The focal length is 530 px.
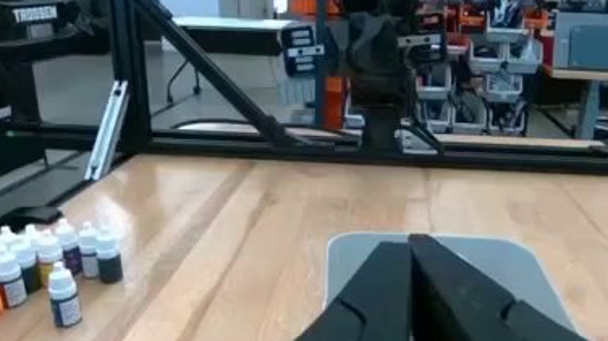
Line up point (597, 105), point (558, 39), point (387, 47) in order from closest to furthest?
point (387, 47)
point (558, 39)
point (597, 105)

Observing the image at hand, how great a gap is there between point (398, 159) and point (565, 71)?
67.92 inches

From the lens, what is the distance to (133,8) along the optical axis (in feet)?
2.412

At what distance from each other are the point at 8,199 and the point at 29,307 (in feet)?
8.544

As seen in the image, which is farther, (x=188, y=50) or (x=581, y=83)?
(x=581, y=83)

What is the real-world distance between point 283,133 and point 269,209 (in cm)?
18.5

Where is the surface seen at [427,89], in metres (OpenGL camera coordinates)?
(0.541, 0.351, -2.233)

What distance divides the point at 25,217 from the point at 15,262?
0.168 m

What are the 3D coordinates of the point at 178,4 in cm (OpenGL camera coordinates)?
(-108.2, 146.1, -470.3)

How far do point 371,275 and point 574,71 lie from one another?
2.344 metres

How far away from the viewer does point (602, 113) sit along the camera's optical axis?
3426mm

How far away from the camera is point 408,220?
22.56 inches

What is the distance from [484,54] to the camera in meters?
2.169

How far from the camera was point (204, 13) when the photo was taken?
4.684 metres

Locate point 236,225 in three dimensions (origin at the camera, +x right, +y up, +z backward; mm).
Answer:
(-69, -59, -571)

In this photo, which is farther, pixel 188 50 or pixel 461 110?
pixel 461 110

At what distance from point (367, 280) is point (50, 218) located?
0.572m

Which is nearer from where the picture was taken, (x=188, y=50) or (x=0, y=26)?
(x=188, y=50)

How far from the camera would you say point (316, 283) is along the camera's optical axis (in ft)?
1.500

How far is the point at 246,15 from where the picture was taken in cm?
466.0

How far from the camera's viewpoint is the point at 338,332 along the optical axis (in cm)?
6.5

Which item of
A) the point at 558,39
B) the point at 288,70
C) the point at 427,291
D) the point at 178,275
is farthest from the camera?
the point at 558,39

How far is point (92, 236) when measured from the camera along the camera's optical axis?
0.465 meters
